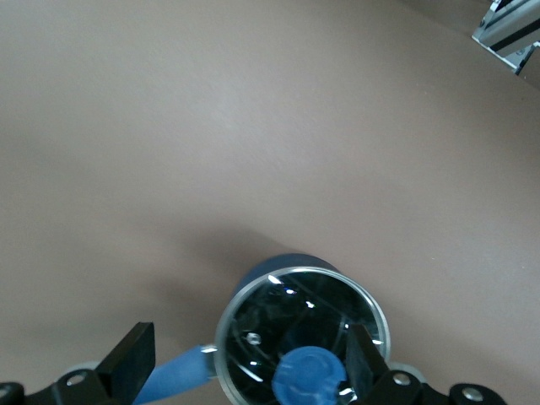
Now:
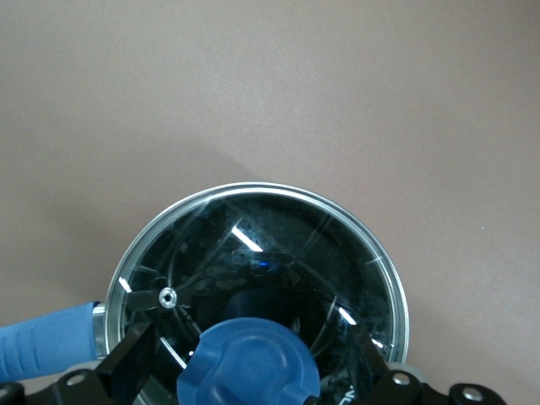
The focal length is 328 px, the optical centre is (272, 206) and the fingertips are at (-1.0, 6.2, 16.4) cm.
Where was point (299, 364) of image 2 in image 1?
[333, 365]
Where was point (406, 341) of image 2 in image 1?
[387, 338]
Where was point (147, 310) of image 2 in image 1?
[238, 346]
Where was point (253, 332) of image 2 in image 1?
[307, 353]
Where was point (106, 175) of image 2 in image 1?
[181, 256]
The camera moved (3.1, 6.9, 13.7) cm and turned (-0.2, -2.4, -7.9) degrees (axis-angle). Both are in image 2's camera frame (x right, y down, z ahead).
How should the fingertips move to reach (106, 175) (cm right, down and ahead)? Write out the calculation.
Same point in image 1: (181, 256)
Lens distortion: small
Corrected for the turn = (181, 256) rotated by (0.2, 2.4, 7.9) degrees = (190, 242)
Disparity in x = 190 - 106 = 84 px
Pixels from centre = 190 - 272 = -82 px
Depth = (focal length × move right - pixels from centre × move ahead) / disparity = (328 × 3.1 - (-82) × 13.7) / 84 = (1016.8 - (-1123.4)) / 84 = 2140.2 / 84 = 25.5 cm
Right of the camera = (x - centre x) × depth / focal length = (106 - 272) × 25.5 / 328 = -12.9 cm
Down from the camera = (y - centre y) × depth / focal length = (175 - 206) × 25.5 / 328 = -2.4 cm
Offset = (right, down, depth) - fingertips = (-12.9, -2.4, 25.5) - (-1.0, 6.2, 16.4) = (-11.9, -8.6, 9.1) cm
Between the fingers? no
